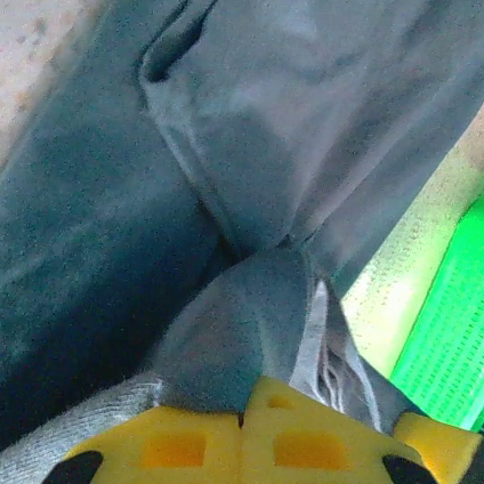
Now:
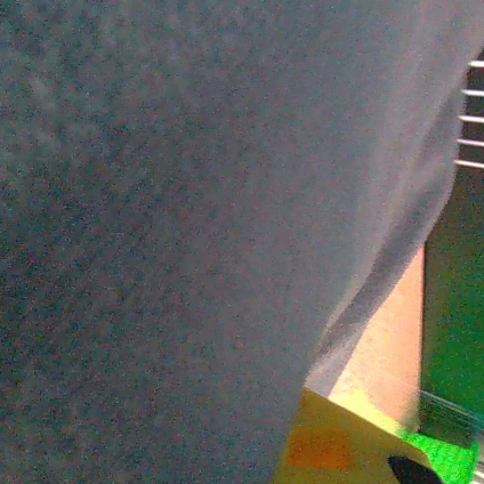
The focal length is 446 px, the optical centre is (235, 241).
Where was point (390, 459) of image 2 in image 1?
on the gripper
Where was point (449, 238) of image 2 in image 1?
out of view
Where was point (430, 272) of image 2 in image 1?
out of view
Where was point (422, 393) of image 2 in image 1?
out of view
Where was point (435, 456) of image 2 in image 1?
out of view
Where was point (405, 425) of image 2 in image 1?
out of view
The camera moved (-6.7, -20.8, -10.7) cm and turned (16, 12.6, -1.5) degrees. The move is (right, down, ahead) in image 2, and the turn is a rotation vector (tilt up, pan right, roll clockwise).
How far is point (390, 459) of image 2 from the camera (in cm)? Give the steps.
Match in image 1: it moves with the camera, so can't triangulate
Depth by eye ≈ 6.2 cm
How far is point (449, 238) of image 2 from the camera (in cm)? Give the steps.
Match in image 1: out of view, so can't triangulate
Depth by eye ≈ 35.3 cm
